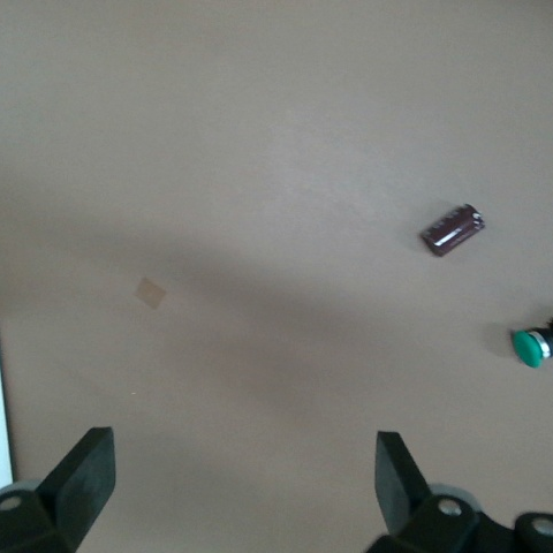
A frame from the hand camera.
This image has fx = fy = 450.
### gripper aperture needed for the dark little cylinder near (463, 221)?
1.1 inches

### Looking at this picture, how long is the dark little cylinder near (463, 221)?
2.2 inches

